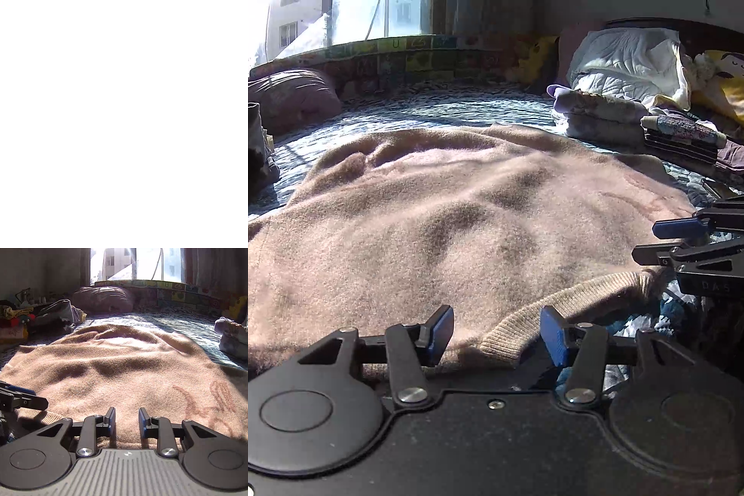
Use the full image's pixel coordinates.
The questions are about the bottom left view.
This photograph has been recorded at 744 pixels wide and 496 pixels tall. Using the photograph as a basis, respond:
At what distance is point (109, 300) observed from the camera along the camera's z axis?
125.1cm

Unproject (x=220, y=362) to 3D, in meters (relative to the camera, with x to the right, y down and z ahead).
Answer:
(0.268, -0.029, 0.330)

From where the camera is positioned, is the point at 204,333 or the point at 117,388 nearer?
the point at 117,388

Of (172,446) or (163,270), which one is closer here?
(172,446)

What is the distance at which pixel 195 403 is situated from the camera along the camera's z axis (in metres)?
0.186

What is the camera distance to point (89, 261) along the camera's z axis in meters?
1.532

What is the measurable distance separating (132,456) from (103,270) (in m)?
2.091

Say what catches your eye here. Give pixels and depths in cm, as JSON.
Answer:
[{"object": "purple pillow", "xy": [106, 299], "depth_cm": 124.2}]

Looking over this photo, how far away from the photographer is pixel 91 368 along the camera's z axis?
27.0 cm

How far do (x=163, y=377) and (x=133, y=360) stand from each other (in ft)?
0.244

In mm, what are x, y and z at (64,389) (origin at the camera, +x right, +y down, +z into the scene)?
(-99, 28, 223)

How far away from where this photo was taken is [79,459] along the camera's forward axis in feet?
0.165

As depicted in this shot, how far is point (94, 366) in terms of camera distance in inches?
10.73

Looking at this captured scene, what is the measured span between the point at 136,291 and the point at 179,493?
1.923m

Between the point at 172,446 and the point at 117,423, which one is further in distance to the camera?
the point at 117,423

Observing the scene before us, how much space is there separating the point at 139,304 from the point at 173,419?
1820 mm

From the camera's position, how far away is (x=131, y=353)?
0.352 metres

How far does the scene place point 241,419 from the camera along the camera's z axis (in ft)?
0.457
